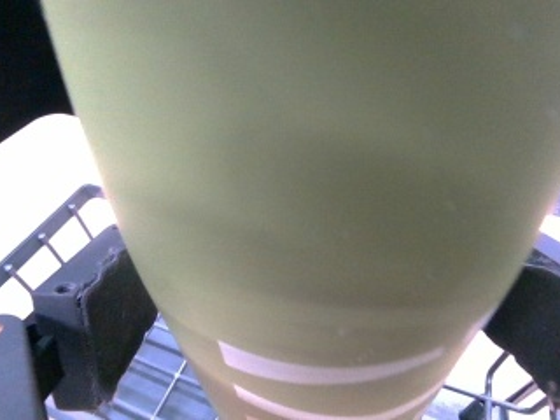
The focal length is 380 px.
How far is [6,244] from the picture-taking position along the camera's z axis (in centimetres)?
31.2

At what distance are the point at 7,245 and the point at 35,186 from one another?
7.5 centimetres

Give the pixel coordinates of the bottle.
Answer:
(331, 191)

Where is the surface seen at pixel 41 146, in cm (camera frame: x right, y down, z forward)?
(-25.8, -6.9, 41.0)

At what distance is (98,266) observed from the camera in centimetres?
7.2

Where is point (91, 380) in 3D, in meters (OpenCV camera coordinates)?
(-0.034, 0.031, 0.069)

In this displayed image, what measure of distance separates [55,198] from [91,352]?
33.2cm

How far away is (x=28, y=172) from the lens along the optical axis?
0.380 meters

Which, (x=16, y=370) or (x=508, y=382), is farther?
(x=508, y=382)

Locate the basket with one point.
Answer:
(34, 254)

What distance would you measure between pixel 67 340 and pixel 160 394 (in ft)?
0.558

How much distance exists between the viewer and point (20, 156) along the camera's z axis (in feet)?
1.312

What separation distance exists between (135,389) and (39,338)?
0.174m

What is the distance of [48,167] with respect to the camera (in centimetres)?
38.4

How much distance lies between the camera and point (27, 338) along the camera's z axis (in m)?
0.061

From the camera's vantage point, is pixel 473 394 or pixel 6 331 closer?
pixel 6 331

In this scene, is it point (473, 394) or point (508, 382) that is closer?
point (473, 394)

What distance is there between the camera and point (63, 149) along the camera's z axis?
403 millimetres

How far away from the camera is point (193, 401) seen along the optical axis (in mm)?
209
